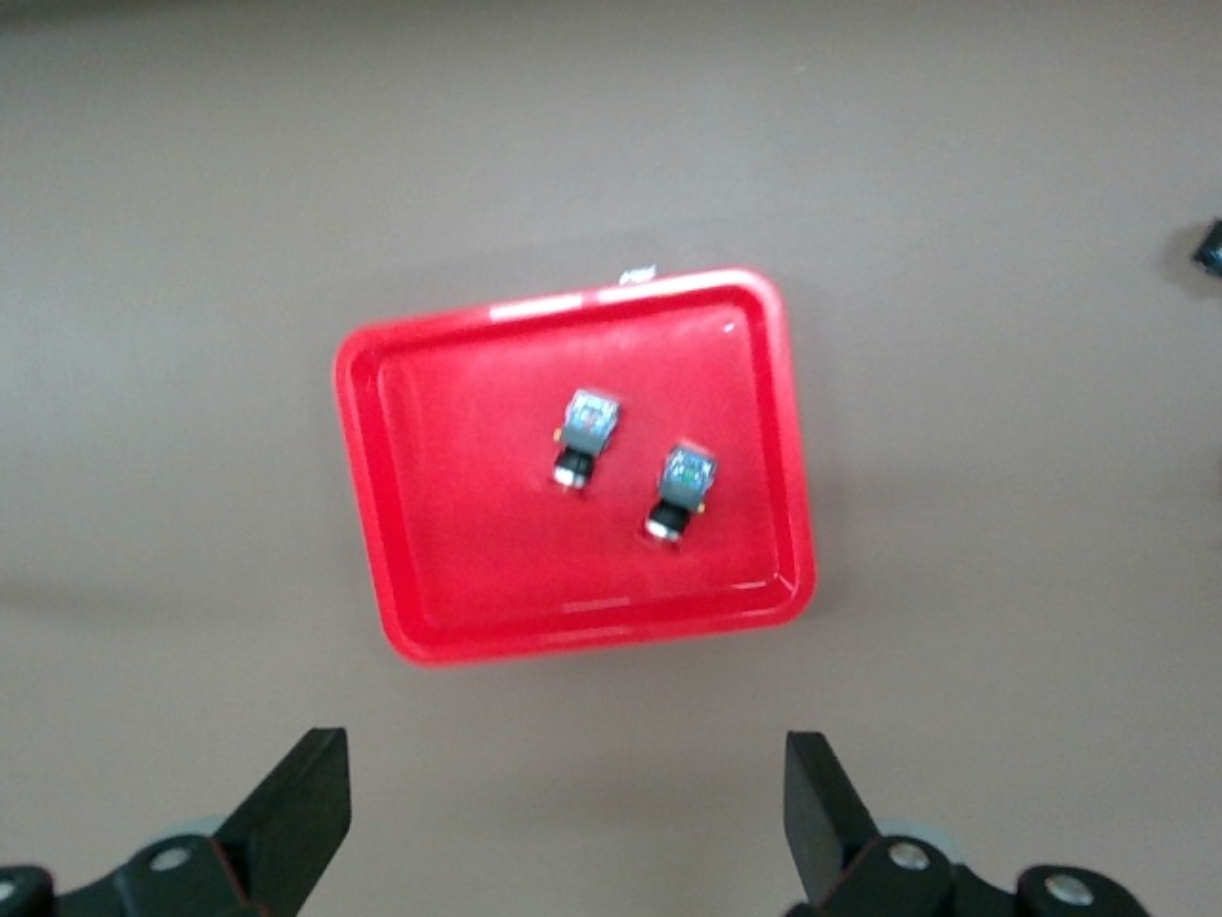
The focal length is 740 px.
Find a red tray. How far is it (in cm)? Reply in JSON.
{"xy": [493, 562], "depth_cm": 58.8}
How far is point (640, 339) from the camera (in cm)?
55.5
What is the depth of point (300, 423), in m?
0.582
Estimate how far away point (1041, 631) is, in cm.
56.7
